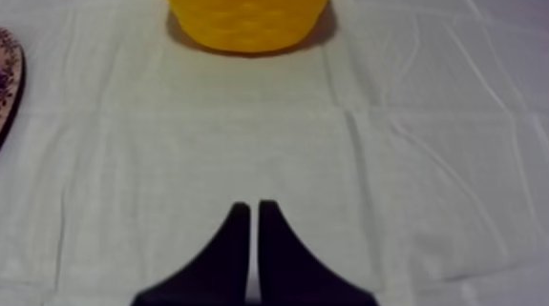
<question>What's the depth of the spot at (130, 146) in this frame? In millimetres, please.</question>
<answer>291 mm</answer>
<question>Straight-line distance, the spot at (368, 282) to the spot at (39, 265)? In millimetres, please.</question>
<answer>240 mm</answer>
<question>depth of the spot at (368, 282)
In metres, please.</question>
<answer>0.241 m</answer>
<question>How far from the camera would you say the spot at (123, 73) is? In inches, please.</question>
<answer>13.2 in</answer>
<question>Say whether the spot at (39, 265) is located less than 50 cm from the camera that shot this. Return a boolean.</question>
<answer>True</answer>
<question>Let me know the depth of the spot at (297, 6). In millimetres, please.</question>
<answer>305 mm</answer>
